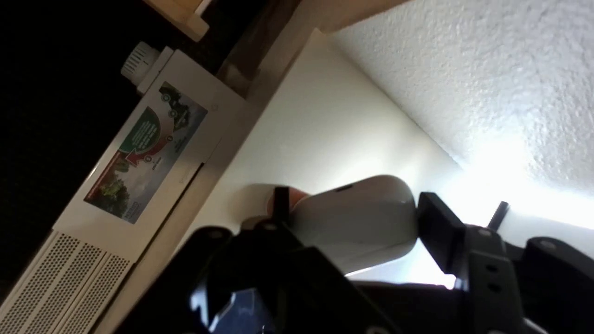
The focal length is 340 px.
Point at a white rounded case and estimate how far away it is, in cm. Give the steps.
Pixel: (359, 221)
Opposite edges: (343, 186), (368, 267)
Span in pixels = sqrt((368 - 343)**2 + (267 - 186)**2) = 85 px
Real span ~ 4.1 cm
Depth = focal length * real span / span in pixels = 340 * 4.1 / 85 = 16.4 cm
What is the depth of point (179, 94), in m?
0.513
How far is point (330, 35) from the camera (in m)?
0.410
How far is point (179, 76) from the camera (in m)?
0.510
